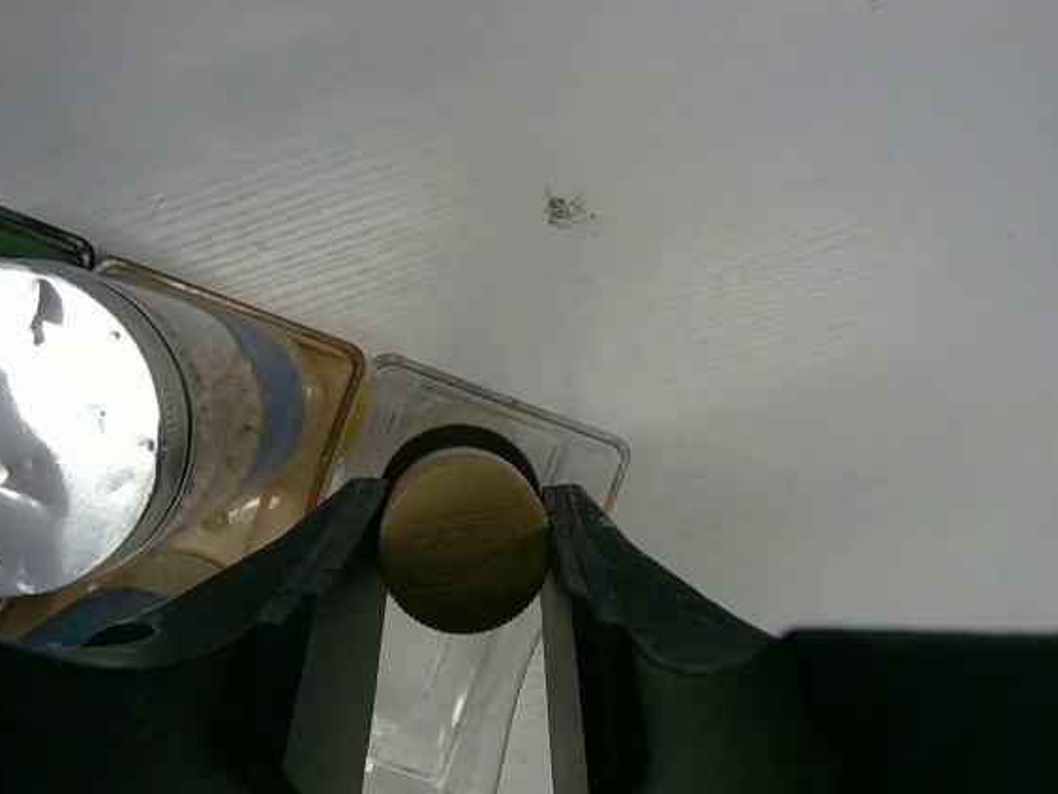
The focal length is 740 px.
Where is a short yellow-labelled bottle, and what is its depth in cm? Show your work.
Location: (464, 554)
Opposite edges: (379, 530), (548, 530)
Span in the image = 548 − 379 = 169 px
True span ≈ 2.7 cm
Distance = focal length × true span ÷ span in the image = 740 × 2.7 ÷ 169 = 11.8 cm
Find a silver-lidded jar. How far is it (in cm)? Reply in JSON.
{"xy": [29, 423], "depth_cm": 11.8}
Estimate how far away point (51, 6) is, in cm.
25.5
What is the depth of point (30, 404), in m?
0.12
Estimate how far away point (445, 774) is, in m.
0.28
